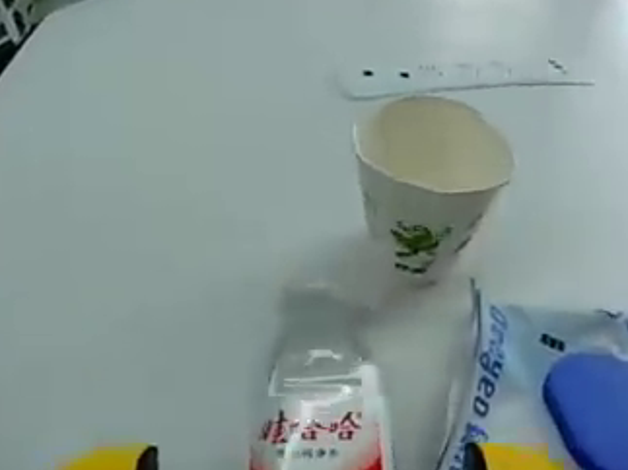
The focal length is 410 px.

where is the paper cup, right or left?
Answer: right
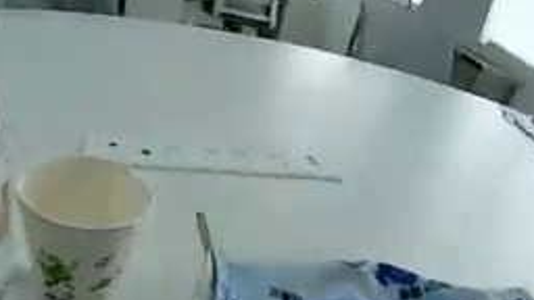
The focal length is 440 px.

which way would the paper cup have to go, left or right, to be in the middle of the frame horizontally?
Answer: right
